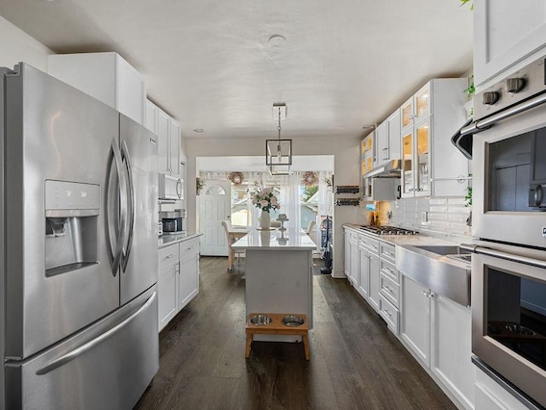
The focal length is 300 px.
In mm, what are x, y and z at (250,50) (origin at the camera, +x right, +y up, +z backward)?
(-182, 1242, -2393)

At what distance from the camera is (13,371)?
1.09 meters

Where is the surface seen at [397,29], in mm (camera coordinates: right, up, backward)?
(883, 1244, -2108)

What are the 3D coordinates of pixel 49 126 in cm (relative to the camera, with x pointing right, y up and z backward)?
(-91, 32, -120)

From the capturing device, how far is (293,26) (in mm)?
2074

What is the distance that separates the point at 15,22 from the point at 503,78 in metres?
2.80

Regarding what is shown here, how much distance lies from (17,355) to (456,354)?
7.29 ft

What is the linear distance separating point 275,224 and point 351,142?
2063 millimetres

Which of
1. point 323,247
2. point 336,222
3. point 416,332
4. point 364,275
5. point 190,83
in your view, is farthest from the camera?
point 323,247

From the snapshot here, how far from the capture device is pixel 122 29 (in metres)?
2.09

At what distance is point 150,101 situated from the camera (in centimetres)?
347

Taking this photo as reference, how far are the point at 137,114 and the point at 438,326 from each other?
2870mm

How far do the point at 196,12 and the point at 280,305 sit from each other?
249cm

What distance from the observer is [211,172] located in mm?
7867

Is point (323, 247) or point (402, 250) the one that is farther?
point (323, 247)

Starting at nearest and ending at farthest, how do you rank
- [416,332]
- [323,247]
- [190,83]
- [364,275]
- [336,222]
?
[416,332] < [190,83] < [364,275] < [336,222] < [323,247]

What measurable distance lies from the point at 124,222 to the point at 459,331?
6.73 ft

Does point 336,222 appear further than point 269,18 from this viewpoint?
Yes

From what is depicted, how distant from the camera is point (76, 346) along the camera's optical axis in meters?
1.31

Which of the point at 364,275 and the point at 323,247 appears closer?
the point at 364,275

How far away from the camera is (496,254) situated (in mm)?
964

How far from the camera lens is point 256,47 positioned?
235 cm

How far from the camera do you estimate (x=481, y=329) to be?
1071 millimetres
